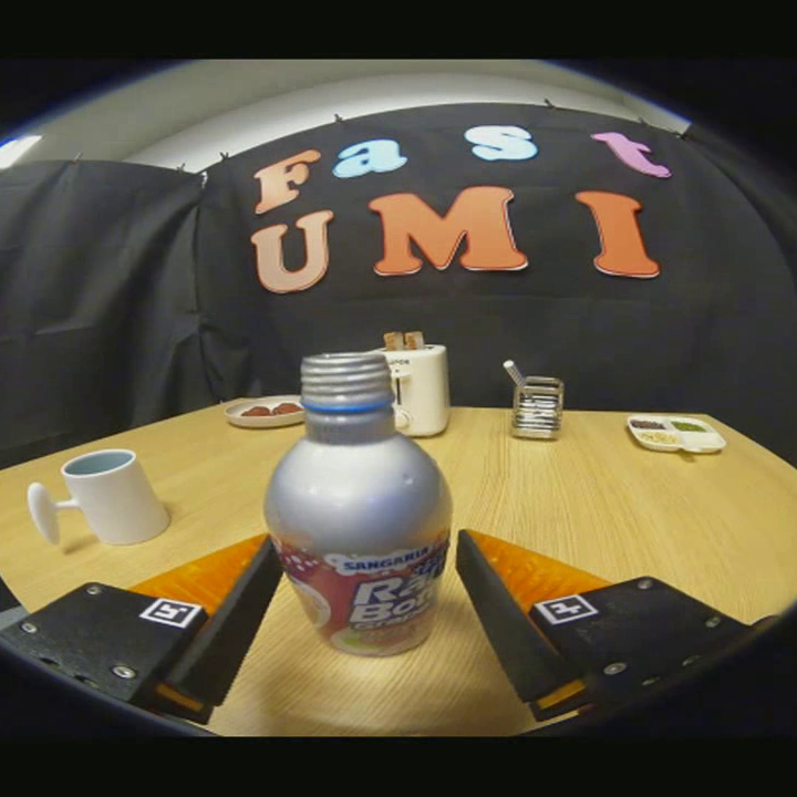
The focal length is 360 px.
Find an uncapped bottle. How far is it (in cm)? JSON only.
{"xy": [358, 520], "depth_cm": 10.2}
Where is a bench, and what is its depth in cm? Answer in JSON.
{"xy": [637, 520], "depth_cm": 22.5}
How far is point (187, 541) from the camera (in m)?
0.27
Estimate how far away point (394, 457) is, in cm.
11.3
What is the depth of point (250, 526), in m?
0.29
